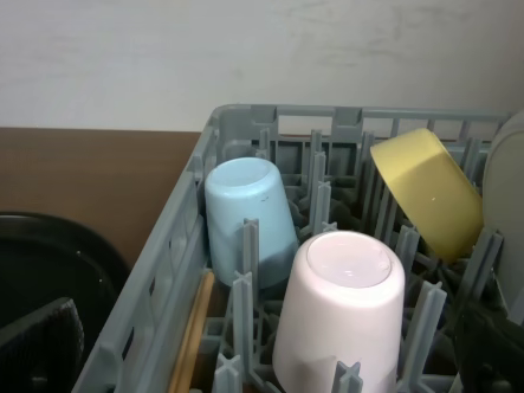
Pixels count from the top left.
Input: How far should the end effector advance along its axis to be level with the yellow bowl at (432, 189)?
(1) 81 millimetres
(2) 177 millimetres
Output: (2)
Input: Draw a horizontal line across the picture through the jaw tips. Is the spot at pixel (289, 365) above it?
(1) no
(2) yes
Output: (1)
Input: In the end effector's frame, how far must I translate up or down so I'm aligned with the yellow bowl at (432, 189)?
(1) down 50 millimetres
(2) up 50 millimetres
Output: (1)
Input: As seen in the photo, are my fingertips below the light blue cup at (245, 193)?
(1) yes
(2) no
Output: (1)
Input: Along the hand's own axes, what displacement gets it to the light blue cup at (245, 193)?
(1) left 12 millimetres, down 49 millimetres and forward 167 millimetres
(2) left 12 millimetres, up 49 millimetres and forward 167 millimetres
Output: (1)
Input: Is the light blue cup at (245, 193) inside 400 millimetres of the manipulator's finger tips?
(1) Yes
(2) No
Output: (1)
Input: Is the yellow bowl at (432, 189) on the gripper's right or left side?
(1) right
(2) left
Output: (1)
